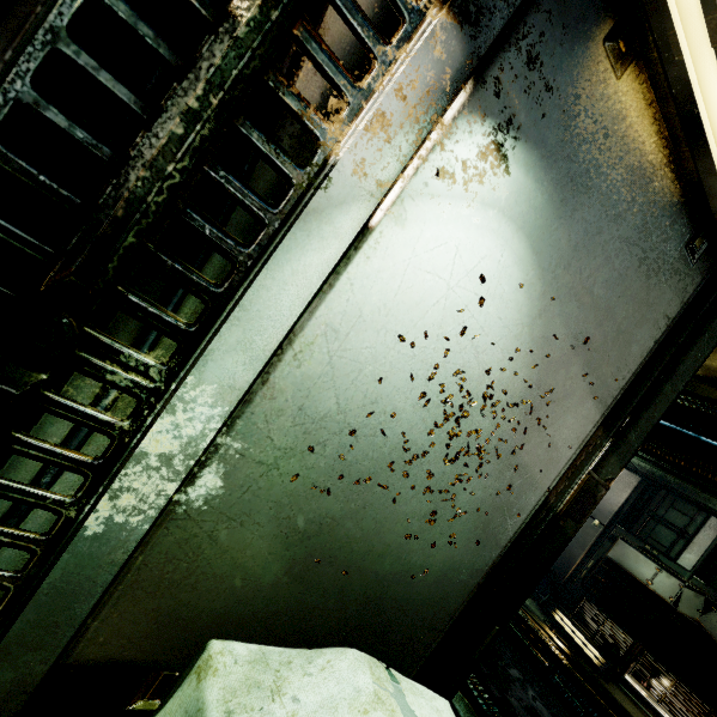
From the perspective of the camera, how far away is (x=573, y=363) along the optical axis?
1.70 m

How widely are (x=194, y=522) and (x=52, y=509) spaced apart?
0.36 meters

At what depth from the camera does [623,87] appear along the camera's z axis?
1353 mm

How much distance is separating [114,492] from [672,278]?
2364mm

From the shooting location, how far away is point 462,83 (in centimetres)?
108

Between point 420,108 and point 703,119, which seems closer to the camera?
point 420,108

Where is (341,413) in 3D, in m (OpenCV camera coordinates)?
(-0.06, 0.18, 1.27)

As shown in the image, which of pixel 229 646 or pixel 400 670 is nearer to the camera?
pixel 229 646

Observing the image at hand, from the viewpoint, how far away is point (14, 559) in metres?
0.98

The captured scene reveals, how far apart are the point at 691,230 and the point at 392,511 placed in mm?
1813

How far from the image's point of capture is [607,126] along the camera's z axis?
137cm

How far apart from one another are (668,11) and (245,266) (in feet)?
5.02

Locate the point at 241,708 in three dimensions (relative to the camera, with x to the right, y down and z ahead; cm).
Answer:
(-28, 85, 90)

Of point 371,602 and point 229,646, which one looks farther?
point 371,602

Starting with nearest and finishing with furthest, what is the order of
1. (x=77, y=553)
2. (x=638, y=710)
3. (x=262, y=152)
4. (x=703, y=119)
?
(x=262, y=152), (x=77, y=553), (x=703, y=119), (x=638, y=710)

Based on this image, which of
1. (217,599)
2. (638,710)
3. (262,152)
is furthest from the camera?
(638,710)

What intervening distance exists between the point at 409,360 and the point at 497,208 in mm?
575

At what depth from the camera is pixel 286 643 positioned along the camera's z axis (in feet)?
4.85

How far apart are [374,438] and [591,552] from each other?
1251 centimetres

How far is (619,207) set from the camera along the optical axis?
59.9 inches

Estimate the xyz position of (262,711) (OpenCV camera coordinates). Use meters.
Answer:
(-0.23, 0.86, 0.91)

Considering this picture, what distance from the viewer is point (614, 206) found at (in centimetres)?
151

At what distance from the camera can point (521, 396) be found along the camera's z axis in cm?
162
